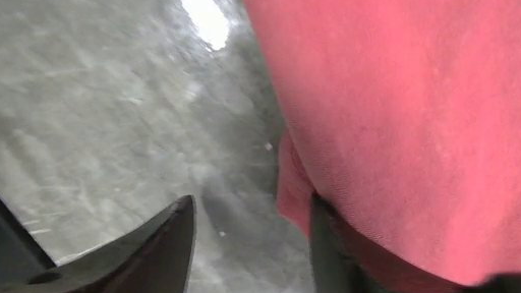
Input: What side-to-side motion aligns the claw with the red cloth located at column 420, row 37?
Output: 53 mm to the right
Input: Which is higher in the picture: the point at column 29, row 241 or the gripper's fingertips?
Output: the gripper's fingertips
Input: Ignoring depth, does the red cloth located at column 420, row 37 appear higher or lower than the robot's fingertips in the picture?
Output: higher
